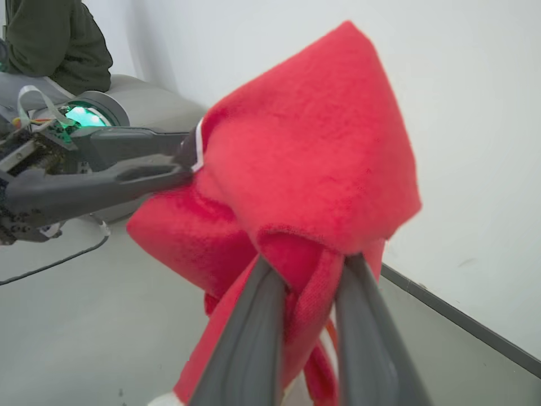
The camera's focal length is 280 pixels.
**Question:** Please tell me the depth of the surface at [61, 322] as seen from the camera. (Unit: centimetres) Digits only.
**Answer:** 78.1

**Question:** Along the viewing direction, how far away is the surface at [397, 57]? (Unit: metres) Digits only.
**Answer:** 0.526

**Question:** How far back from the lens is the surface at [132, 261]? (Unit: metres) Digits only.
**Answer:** 0.968

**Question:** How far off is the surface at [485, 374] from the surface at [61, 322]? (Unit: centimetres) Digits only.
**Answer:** 105.1

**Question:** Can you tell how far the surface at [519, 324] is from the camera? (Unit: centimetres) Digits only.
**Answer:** 49.0

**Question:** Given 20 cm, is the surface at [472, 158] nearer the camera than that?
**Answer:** no

